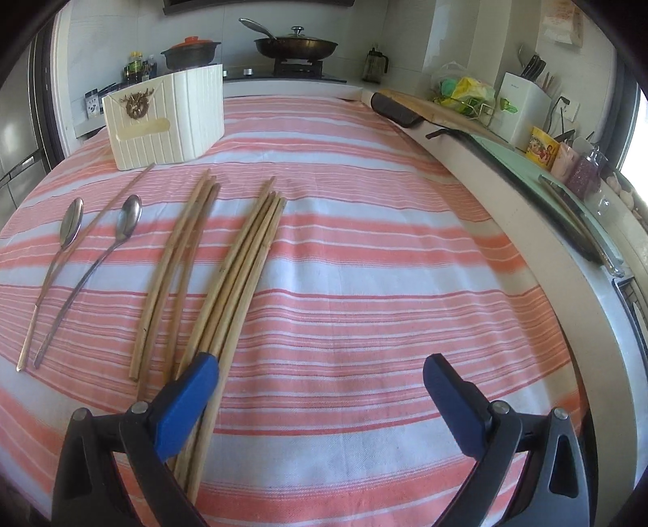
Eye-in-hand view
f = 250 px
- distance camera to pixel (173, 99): 7.6 inches
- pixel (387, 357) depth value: 5.2 inches
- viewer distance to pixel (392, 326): 5.7 inches
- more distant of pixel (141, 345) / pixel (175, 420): pixel (141, 345)
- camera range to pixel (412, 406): 4.5 inches
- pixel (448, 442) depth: 3.9 inches
